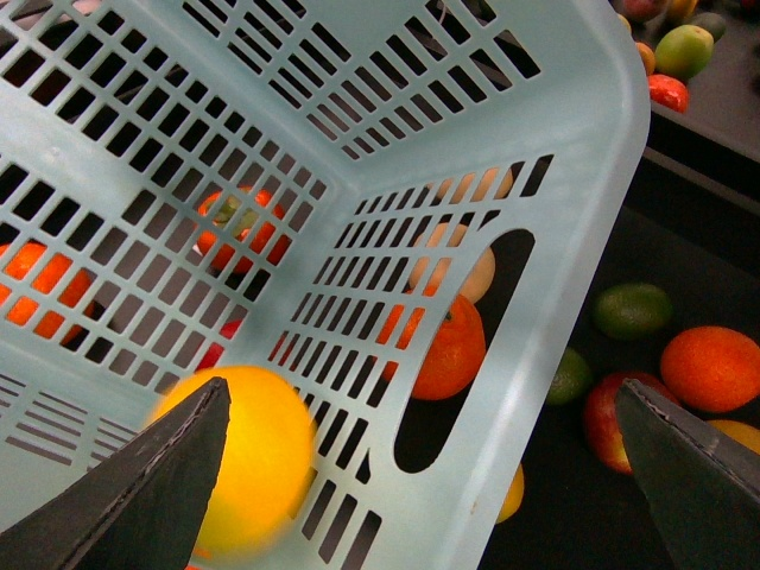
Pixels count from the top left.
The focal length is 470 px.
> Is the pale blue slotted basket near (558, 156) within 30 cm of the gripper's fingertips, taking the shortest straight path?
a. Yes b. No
a
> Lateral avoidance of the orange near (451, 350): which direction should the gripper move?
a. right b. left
b
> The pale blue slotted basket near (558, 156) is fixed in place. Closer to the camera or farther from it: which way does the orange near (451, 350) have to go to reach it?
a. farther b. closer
b
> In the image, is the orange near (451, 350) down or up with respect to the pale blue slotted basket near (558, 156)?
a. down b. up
a
